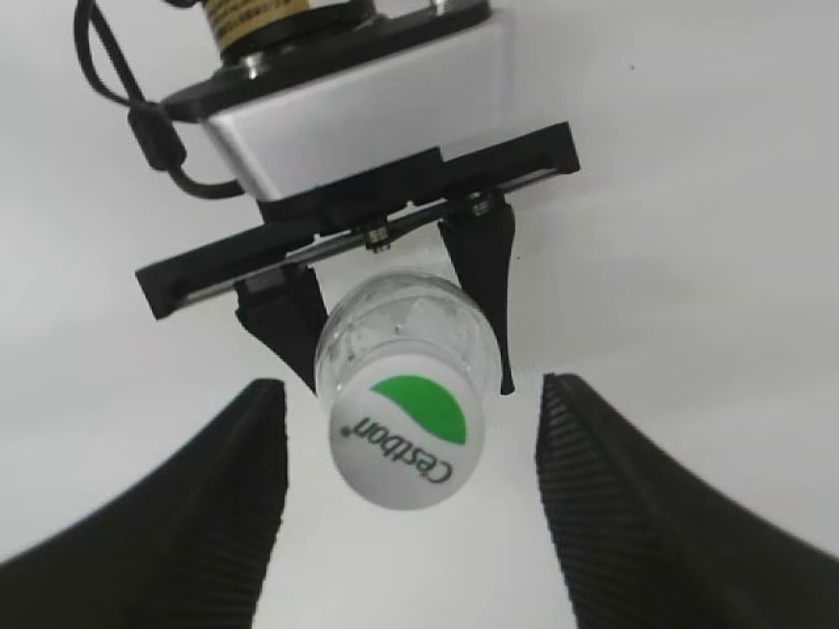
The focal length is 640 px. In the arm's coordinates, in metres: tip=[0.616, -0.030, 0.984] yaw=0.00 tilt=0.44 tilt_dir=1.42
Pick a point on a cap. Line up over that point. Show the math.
Cap: pixel (407, 439)
Going straight down, the gripper lands at: (412, 416)
Error right in the image: about -0.002 m
Error up in the image: about -0.005 m
Image right, in the arm's axes = (cos(yaw), sin(yaw)) = (cos(0.00), sin(0.00)) = (1.000, 0.000)
Image up, in the arm's axes = (-sin(yaw), cos(yaw)) = (0.000, 1.000)
Move = error right * image right + error up * image up = -0.002 * (1.000, 0.000) + (-0.005) * (0.000, 1.000) = (-0.002, -0.005) m
New position = tip + move = (0.616, -0.030) + (-0.002, -0.005) = (0.614, -0.035) m
Distance to move = sqrt((-0.002)^2 + (-0.005)^2) = 0.005 m
Lined up to begin with (within 0.02 m)? 0.005 < 0.02, so yes
